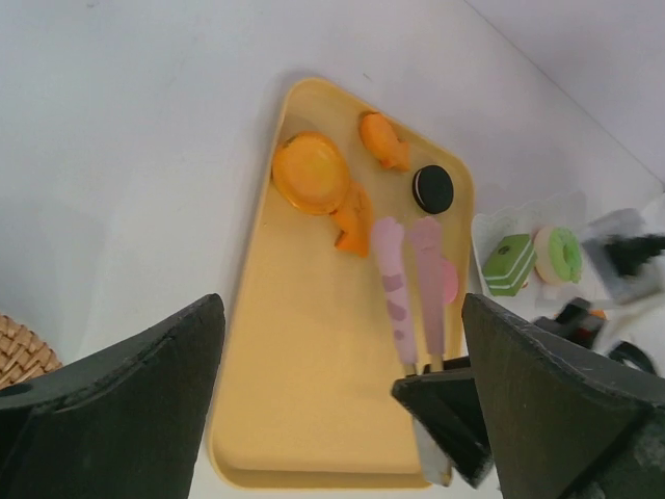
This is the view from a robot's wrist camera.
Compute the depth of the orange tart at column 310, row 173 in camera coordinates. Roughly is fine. Around 13 in.
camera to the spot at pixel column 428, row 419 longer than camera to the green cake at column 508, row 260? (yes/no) No.
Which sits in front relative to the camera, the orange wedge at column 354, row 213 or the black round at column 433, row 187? The orange wedge.
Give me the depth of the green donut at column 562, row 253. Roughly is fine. Around 20 in.
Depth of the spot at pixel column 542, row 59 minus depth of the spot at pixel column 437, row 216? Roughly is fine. Around 5 in.
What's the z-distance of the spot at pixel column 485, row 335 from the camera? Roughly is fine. Around 5 in.
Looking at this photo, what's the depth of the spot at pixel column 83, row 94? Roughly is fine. Around 11 in.
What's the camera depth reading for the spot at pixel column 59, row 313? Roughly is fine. Around 10 in.
